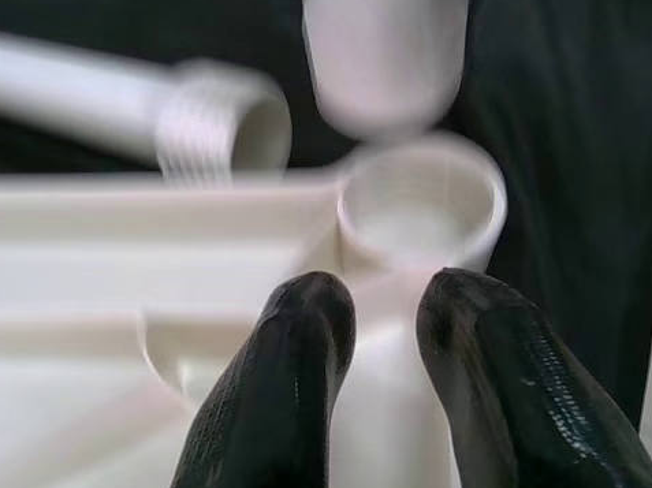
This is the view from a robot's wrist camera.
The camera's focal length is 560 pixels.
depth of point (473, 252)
approximately 187 millimeters
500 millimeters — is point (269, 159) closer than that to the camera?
yes
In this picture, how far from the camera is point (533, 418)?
approximately 59 millimeters
